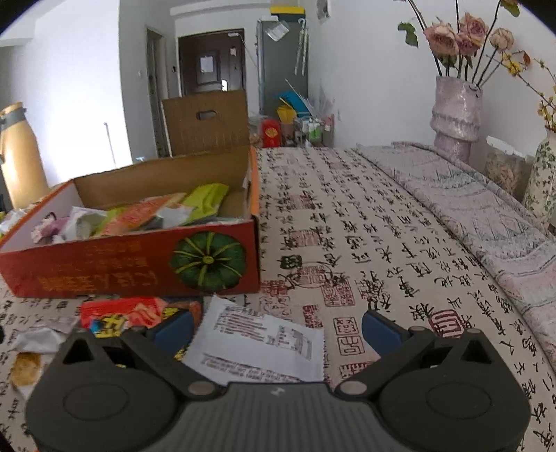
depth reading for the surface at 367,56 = 105.0cm.
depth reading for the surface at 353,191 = 38.4cm.
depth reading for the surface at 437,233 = 28.3cm.
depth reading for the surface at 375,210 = 33.6cm.
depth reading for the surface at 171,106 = 95.3cm.
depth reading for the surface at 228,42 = 333.8cm.
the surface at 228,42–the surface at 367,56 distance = 368.7cm.
